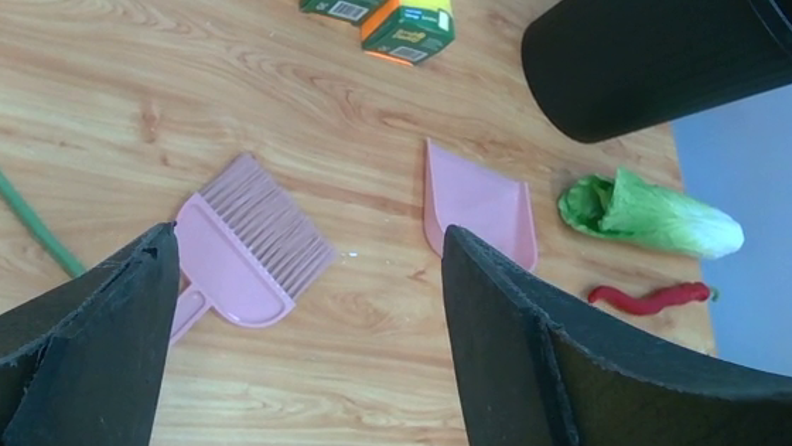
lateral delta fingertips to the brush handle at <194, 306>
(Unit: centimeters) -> left: 9.0 centimeters
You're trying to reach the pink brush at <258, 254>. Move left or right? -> left
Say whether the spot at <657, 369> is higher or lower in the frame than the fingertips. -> lower
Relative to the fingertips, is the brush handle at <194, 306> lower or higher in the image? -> lower
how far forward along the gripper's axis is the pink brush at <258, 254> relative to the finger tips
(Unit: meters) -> 0.175 meters
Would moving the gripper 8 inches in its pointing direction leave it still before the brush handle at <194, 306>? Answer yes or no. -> no
